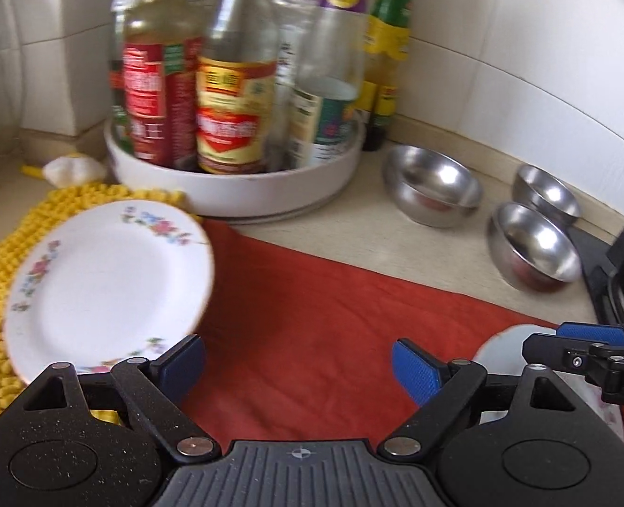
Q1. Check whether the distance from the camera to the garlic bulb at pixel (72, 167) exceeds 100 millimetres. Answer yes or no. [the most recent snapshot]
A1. Yes.

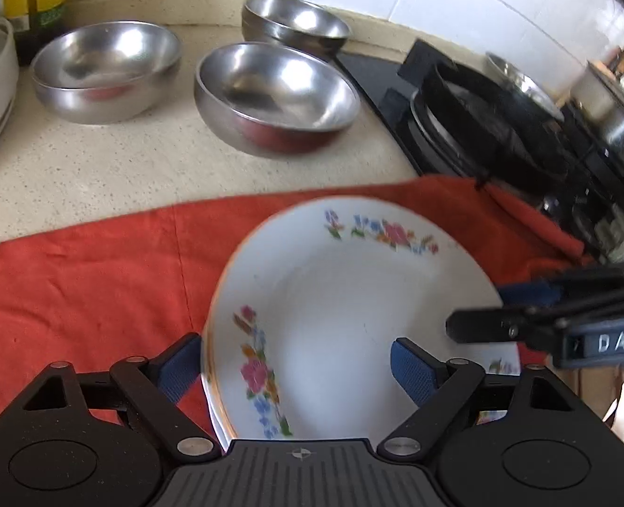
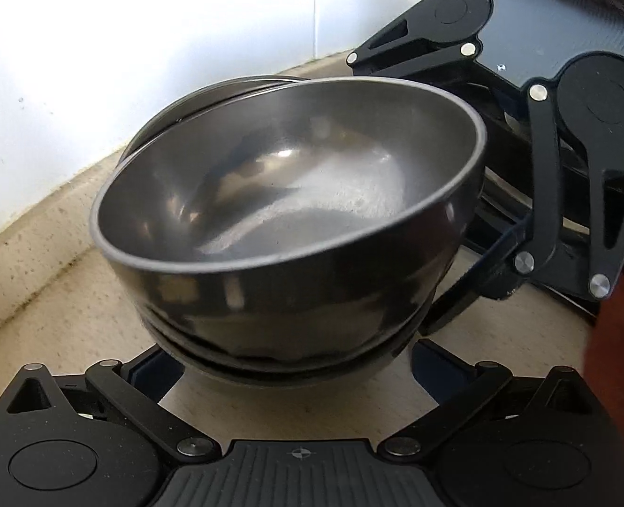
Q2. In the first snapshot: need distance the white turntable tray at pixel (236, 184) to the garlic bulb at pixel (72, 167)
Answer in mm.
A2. 178 millimetres.

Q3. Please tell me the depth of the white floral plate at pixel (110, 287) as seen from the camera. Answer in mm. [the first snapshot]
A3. 224 millimetres.

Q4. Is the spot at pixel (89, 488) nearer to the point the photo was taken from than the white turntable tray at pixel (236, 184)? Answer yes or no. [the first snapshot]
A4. Yes.

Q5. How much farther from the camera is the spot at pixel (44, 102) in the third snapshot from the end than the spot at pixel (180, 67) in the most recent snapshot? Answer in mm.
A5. 88 millimetres.

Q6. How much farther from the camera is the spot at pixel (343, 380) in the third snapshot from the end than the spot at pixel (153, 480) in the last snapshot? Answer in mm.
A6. 180 millimetres.

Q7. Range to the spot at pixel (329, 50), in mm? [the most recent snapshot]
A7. 339 millimetres.

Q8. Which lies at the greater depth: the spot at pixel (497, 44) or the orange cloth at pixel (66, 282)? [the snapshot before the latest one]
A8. The spot at pixel (497, 44).

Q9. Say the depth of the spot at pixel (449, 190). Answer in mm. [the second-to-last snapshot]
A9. 271 millimetres.

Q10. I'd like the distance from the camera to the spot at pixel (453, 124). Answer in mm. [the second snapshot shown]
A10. 300 millimetres.

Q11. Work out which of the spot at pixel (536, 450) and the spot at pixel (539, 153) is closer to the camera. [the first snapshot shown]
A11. The spot at pixel (536, 450).

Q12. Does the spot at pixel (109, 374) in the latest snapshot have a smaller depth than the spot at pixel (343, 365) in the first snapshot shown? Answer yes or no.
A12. Yes.

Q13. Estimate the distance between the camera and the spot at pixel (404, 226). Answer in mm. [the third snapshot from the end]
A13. 362 millimetres.

